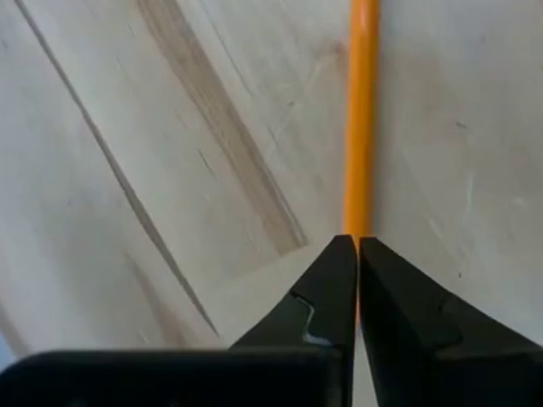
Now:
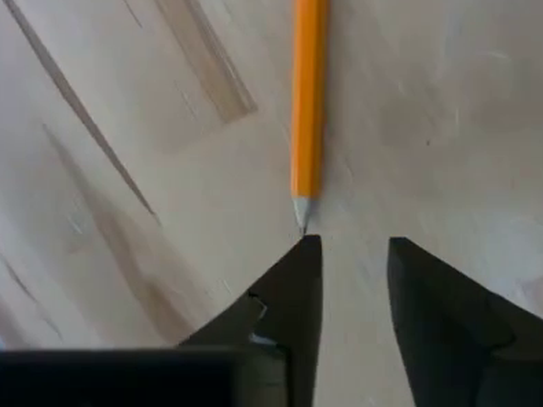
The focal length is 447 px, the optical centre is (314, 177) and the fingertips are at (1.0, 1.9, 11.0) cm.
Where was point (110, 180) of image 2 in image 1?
[179, 300]
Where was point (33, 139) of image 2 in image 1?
[118, 265]
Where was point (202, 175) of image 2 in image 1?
[259, 298]
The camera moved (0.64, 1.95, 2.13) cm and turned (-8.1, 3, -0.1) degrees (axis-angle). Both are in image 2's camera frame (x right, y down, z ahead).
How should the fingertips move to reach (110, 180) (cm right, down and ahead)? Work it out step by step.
In image 1: (179, 300)
Lens distortion: small
Without the rotation = (179, 300) rotated by (8.1, -3, 0.1) degrees = (157, 235)
Shift in y = 235 − 180 = 55 px
Pixels from centre = 235 − 177 = 58 px
Depth = (focal length × move down − pixels from centre × move ahead) / shift = (447 × 1.95 − 58 × 2.13) / 55 = (871.65 − 123.54) / 55 = 748.11 / 55 = 13.6 cm
Right of the camera = (x − centre x) × depth / focal length = (110 − 314) × 13.6 / 447 = -6.2 cm
Down from the camera = (y − centre y) × depth / focal length = (180 − 177) × 13.6 / 447 = 0.1 cm
From the fingertips = (right, down, depth) − fingertips = (-6.2, 0.1, 13.6) − (1.0, 1.9, 11.0) = (-7.2, -1.8, 2.6) cm
Would closing now pinch that exact spot? no
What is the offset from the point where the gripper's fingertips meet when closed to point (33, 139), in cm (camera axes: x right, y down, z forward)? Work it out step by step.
In image 1: (118, 265)
Lens distortion: small
Without the rotation = (118, 265) rotated by (8.1, -3, 0.1) degrees = (93, 202)
Shift in y = 202 − 139 = 63 px
Pixels from centre = 202 − 177 = 25 px
Depth = (focal length × move down − pixels from centre × move ahead) / shift = (447 × 1.95 − 25 × 2.13) / 63 = (871.65 − 53.25) / 63 = 818.4 / 63 = 13.0 cm
Right of the camera = (x − centre x) × depth / focal length = (33 − 314) × 13.0 / 447 = -8.2 cm
Down from the camera = (y − centre y) × depth / focal length = (139 − 177) × 13.0 / 447 = -1.1 cm
From the fingertips = (right, down, depth) − fingertips = (-8.2, -1.1, 13.0) − (1.0, 1.9, 11.0) = (-9.2, -3.0, 2.0) cm
Would closing now pinch that exact spot? no
